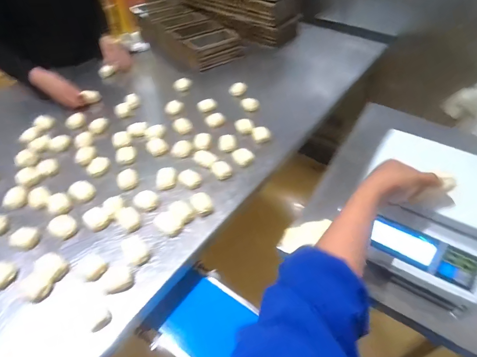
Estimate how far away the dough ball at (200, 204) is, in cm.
76.4
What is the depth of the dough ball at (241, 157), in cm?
87.8
